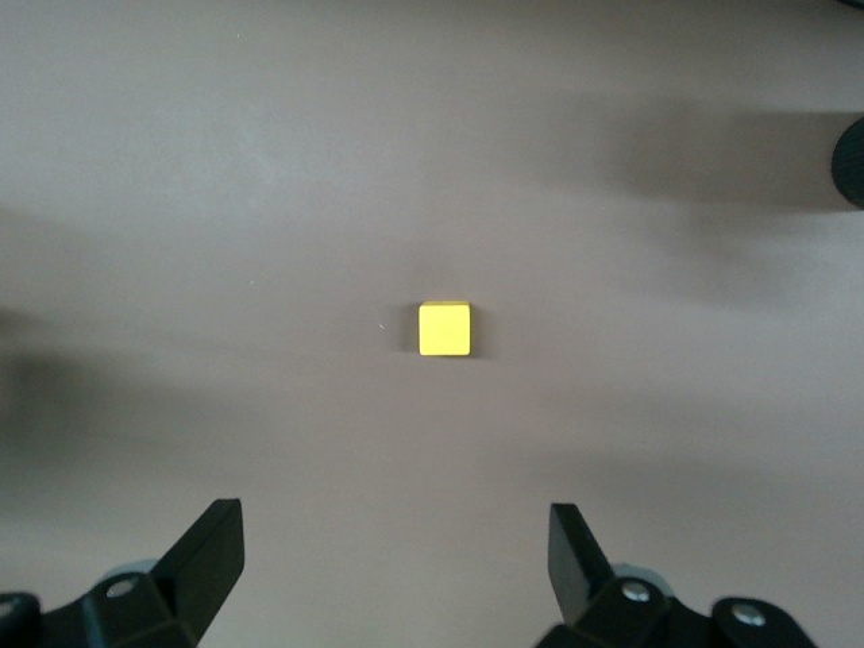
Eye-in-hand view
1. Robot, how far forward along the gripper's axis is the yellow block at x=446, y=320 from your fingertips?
14.1 in
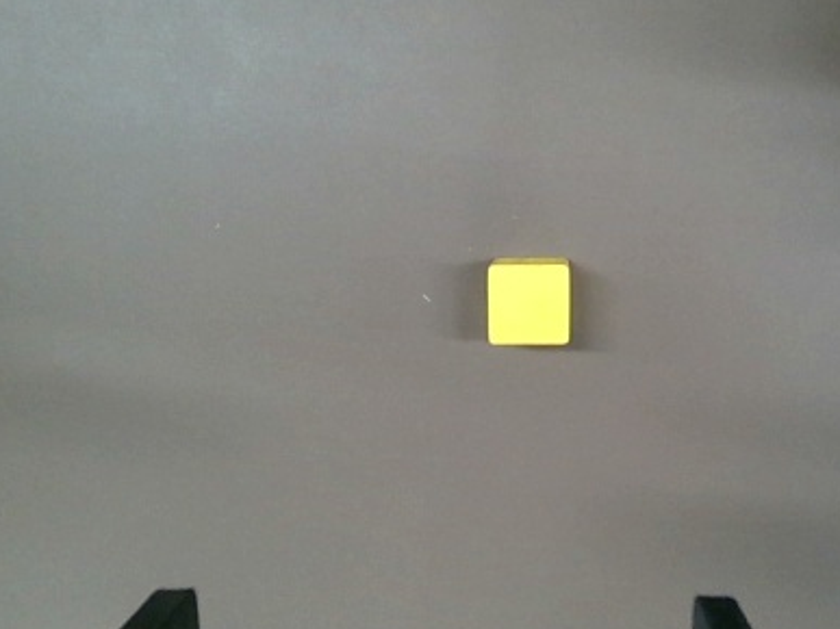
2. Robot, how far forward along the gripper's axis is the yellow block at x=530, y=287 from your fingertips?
14.1 in
